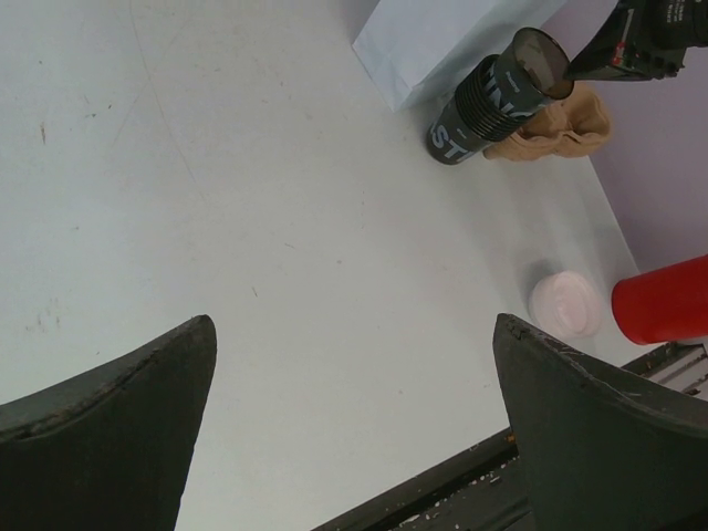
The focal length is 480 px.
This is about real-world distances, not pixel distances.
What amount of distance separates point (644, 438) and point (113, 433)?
0.090 meters

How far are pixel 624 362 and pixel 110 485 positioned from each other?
0.766 metres

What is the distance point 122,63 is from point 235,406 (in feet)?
1.244

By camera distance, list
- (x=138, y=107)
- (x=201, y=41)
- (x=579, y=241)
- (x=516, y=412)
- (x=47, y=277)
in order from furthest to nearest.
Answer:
(x=579, y=241) > (x=201, y=41) > (x=138, y=107) > (x=47, y=277) > (x=516, y=412)

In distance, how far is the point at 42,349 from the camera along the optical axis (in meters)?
0.402

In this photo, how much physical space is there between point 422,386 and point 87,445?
1.615ft

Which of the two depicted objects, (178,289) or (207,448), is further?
(178,289)

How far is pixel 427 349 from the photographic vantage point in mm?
561

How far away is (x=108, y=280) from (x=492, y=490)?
466 millimetres

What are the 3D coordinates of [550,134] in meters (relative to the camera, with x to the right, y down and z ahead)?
(0.279, -0.186, 0.670)

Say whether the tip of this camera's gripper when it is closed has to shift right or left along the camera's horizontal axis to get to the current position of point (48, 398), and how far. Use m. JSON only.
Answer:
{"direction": "left", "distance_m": 0.054}

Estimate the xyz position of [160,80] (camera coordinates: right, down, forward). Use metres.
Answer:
(-0.211, -0.203, 0.521)

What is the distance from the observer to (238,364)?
1.526ft

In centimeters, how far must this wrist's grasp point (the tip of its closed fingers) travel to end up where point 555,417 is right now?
6.6

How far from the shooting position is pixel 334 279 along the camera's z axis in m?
0.536

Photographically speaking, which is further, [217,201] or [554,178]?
[554,178]

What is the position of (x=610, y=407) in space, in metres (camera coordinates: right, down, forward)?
(0.044, 0.024, 0.080)

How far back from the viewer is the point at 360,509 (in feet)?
1.558

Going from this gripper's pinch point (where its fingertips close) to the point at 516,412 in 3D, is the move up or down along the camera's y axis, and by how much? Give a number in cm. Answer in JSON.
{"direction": "down", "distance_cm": 2.1}

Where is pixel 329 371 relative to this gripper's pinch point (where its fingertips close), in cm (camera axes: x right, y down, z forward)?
(-2.6, 9.3, 35.3)

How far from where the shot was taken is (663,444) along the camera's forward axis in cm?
6.6

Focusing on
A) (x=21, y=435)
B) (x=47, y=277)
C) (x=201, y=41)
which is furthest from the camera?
(x=201, y=41)

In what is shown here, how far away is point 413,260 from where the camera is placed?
59.0 centimetres

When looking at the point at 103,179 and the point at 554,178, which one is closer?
the point at 103,179

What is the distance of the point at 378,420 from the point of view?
1.670 ft

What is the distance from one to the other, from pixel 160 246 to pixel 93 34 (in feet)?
0.801

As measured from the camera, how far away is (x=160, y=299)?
0.454m
